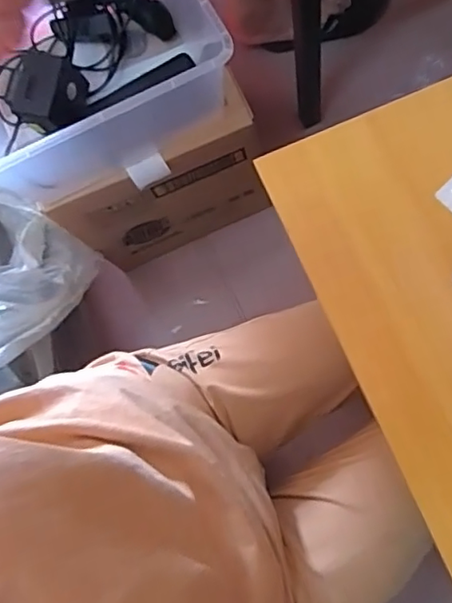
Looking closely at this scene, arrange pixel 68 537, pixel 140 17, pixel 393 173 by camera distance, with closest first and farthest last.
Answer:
pixel 68 537 < pixel 393 173 < pixel 140 17

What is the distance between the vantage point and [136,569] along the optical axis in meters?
0.30

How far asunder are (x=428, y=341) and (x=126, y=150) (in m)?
0.42

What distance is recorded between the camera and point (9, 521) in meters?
0.26

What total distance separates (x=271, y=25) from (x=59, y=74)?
47.2cm

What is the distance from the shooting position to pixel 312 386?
49.4cm

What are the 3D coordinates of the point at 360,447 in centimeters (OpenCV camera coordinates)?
(12.4, 12.9, 49.8)

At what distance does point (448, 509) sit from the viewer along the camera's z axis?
1.294 feet

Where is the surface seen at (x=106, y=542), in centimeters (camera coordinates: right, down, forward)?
(-5.4, 11.6, 30.0)

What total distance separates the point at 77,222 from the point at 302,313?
0.38 m

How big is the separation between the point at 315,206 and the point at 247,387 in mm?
168

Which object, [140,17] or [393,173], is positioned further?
[140,17]

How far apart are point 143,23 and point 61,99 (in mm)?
169

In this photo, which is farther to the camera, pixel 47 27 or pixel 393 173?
pixel 47 27

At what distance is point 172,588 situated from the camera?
1.041 ft

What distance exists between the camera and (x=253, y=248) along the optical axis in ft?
3.32

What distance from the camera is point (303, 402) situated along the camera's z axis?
50.5 cm

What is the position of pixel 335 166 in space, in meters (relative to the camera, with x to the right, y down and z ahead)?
(0.090, -0.109, 0.430)

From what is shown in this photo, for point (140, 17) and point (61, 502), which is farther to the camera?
point (140, 17)

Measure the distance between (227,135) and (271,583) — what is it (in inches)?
19.92

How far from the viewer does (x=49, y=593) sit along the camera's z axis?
0.26 m

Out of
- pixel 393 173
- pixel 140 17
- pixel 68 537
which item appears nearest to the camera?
pixel 68 537

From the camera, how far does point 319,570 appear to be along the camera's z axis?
1.460 ft
